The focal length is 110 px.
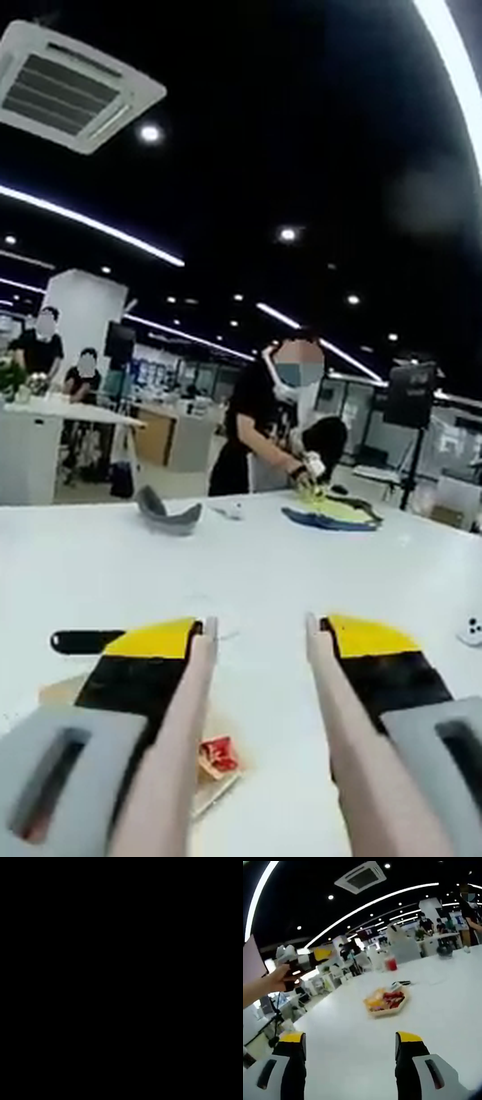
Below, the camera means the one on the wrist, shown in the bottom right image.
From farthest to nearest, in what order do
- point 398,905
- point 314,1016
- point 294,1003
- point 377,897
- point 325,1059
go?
point 398,905 → point 377,897 → point 294,1003 → point 314,1016 → point 325,1059

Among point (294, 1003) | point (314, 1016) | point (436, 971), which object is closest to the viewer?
point (436, 971)

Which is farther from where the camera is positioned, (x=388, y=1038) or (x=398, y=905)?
(x=398, y=905)

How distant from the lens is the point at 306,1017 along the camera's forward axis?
0.632 m

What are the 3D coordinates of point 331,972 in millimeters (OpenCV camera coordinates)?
(-1099, -284, 3695)

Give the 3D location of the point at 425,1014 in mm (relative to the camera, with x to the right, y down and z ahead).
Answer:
(210, 106, 291)

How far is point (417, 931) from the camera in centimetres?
256.0

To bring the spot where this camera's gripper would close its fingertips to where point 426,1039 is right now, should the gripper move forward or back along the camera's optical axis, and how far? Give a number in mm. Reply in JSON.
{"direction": "forward", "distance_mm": 80}

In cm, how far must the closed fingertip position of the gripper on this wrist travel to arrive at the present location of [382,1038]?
19.8

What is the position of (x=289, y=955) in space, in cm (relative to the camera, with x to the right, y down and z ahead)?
(-22.2, -8.1, 26.3)

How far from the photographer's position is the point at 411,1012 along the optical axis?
33.1 centimetres

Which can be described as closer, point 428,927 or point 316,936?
point 428,927

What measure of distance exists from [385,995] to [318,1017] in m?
0.415

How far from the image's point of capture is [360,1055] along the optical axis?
23.9cm

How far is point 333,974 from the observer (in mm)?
3698

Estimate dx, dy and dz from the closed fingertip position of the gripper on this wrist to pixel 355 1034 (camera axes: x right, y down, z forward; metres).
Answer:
(-0.019, 0.131, 0.209)

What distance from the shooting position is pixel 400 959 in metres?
1.541

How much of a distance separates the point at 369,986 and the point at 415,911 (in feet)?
20.330

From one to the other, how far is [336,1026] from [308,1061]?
8.17 inches

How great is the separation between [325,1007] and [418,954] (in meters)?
1.361

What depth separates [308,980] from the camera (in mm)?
4508

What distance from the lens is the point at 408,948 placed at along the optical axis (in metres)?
1.400

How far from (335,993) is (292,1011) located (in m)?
1.804

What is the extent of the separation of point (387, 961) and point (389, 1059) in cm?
78.3

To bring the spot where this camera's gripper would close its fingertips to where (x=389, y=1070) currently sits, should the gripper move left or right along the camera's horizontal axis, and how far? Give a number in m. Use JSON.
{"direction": "right", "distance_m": 0.071}

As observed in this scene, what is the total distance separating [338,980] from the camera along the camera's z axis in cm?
403.3

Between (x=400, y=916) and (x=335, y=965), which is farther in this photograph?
(x=400, y=916)
